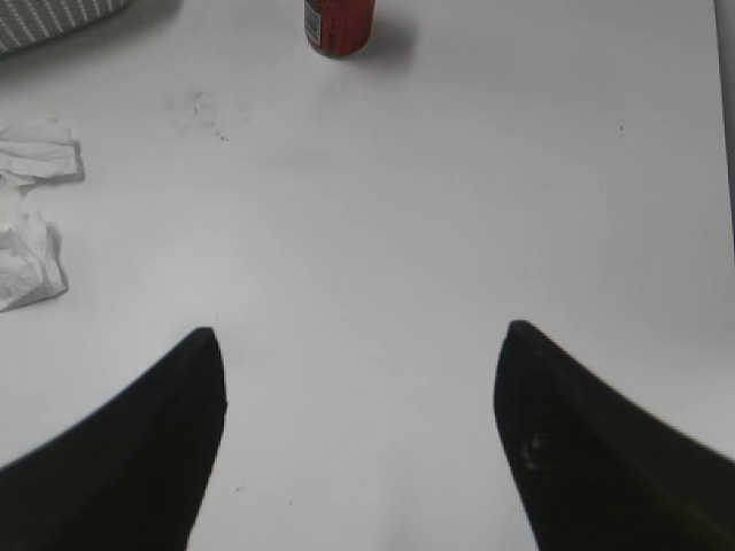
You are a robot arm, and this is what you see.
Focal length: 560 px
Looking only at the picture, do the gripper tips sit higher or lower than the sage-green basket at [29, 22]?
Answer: Lower
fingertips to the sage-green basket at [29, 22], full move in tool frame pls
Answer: Left: 0.236 metres, up: 0.057 metres and forward: 0.351 metres
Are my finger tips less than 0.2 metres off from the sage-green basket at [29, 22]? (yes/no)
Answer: No
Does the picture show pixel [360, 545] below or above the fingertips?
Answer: Below
